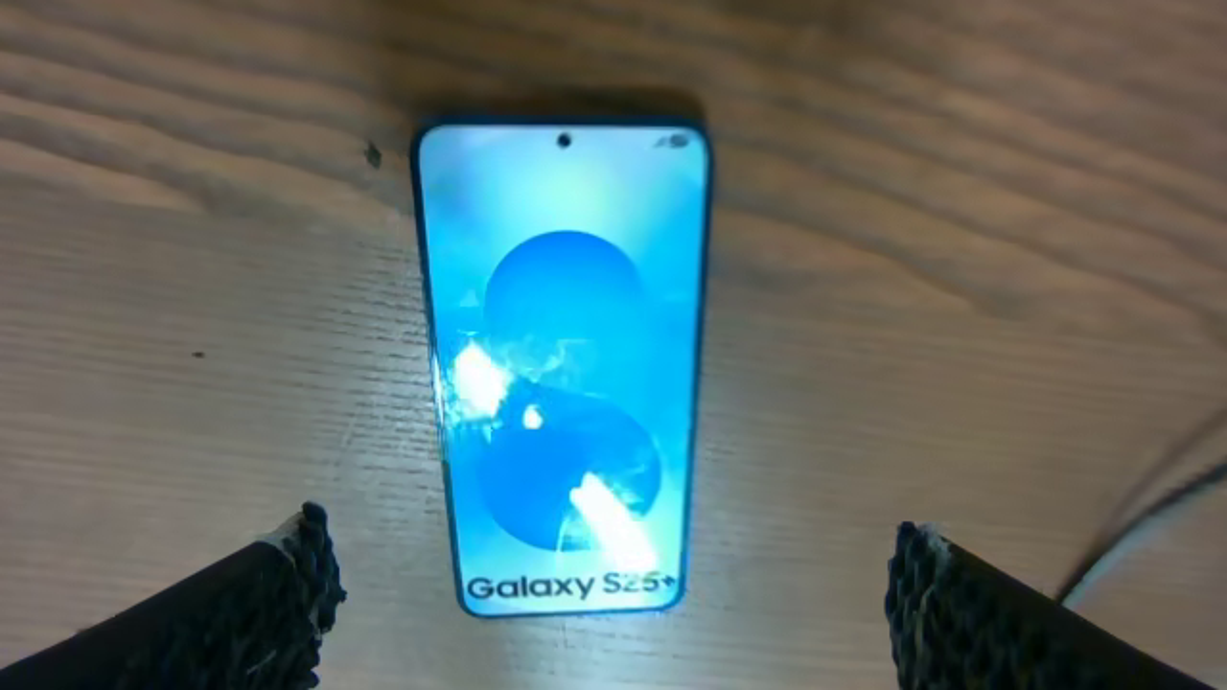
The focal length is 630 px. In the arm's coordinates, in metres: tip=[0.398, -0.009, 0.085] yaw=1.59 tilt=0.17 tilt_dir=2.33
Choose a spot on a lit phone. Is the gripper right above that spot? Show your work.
Lit phone: at (562, 365)
Spot straight below the gripper: (579, 367)
Offset right in the picture ≈ -0.005 m
Offset up in the picture ≈ 0.000 m
Picture right, in the arm's axes = (cos(yaw), sin(yaw)) = (cos(1.59), sin(1.59)) = (-0.019, 1.000)
Picture up, in the arm's axes = (-sin(yaw), cos(yaw)) = (-1.000, -0.019)
Move = offset right × picture right + offset up × picture up = -0.005 × (-0.019, 1.000) + 0.000 × (-1.000, -0.019) = (0.000, -0.005) m
Target = tip + move = (0.398, -0.009) + (0.000, -0.005) = (0.398, -0.014) m
Length of the move = √(0.000² + (-0.005)²) = 0.005 m
Lined up (within 0.02 m)? 0.005 < 0.02, so yes
